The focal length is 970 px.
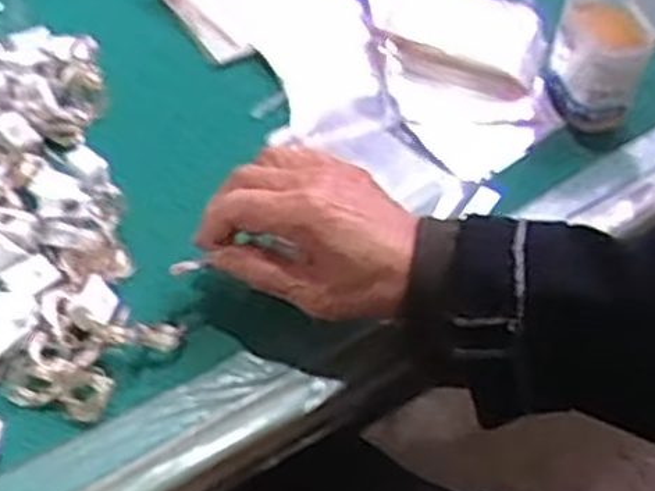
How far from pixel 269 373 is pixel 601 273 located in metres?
0.18

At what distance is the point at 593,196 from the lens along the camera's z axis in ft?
2.04

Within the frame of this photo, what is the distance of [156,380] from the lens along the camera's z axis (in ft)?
1.68

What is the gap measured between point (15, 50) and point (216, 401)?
302 mm

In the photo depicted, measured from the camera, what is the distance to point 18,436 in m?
0.48

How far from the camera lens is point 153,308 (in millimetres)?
550

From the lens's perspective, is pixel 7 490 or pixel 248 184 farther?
pixel 248 184

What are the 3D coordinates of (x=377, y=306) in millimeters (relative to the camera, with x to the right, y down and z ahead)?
(26, 31, 495)

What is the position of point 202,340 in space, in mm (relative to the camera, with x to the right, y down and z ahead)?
(-68, 52, 530)

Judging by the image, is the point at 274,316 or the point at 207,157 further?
the point at 207,157

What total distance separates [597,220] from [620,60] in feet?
0.34

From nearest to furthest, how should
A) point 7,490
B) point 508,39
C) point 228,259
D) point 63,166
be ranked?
point 7,490, point 228,259, point 63,166, point 508,39

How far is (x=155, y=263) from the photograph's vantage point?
1.858ft

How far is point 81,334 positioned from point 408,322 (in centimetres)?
17.4

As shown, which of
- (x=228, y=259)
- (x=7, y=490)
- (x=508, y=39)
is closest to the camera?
(x=7, y=490)

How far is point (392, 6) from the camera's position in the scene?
712 millimetres

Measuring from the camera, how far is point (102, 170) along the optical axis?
1.895 feet

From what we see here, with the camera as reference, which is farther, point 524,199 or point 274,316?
point 524,199

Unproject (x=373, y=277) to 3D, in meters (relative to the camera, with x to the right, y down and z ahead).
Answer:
(0.023, 0.016, 0.487)

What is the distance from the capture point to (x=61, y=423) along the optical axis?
19.18 inches

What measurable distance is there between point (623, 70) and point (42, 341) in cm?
39.3

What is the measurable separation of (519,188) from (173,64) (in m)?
0.27

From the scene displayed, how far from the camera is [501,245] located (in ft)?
1.58
